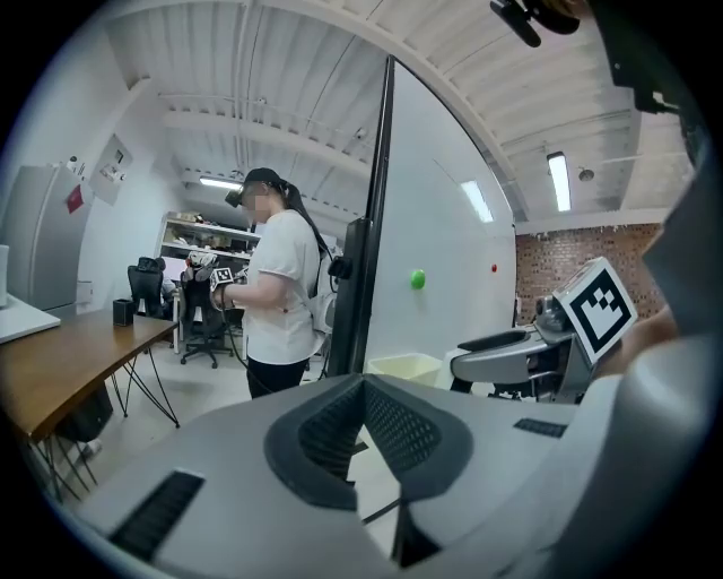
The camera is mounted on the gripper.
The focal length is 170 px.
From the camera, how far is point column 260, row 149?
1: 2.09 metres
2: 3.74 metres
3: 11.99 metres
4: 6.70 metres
1

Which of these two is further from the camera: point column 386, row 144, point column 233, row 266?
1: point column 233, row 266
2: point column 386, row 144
1

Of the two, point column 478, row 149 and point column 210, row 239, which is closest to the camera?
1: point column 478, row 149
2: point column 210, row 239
1

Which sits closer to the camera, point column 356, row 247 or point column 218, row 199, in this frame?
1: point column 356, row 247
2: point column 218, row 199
1

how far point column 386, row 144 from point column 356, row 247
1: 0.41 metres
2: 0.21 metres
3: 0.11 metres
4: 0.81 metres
2

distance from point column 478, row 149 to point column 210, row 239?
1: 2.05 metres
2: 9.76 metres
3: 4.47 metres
3

